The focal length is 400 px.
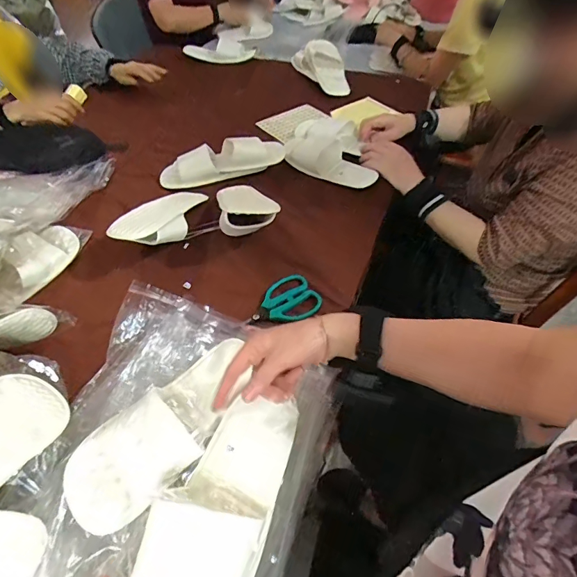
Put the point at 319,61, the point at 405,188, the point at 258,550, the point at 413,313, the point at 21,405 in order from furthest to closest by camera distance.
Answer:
the point at 319,61 → the point at 413,313 → the point at 405,188 → the point at 21,405 → the point at 258,550

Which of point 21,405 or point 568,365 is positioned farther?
point 21,405

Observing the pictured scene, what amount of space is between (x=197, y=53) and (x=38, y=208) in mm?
836

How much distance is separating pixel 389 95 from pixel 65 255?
3.235 ft

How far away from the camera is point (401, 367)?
422 millimetres

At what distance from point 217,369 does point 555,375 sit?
382mm

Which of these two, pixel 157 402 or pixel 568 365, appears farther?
pixel 157 402

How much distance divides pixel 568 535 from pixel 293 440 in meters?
0.293

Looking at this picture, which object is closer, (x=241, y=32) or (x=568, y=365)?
(x=568, y=365)

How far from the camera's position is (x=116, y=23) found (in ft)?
5.507

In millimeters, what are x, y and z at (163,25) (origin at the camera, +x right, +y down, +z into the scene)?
(-508, -1071, 1639)

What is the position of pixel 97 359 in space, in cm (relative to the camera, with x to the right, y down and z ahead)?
(-28.5, 10.5, 60.2)

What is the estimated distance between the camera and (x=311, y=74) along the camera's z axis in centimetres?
119.2

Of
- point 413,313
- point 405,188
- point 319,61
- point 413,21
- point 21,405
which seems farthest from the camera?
point 413,21

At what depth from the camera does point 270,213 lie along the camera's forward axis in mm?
651

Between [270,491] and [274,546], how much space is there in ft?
0.188

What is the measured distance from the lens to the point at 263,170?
0.863m

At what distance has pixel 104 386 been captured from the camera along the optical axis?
0.535 metres

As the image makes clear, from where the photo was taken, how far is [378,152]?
84.8 centimetres

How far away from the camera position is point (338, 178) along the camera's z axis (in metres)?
0.840

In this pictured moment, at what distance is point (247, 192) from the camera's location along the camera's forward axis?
0.762 m

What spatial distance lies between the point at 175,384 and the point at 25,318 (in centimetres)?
20.3

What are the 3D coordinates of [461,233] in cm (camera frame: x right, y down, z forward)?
(35.2, -11.1, 82.0)
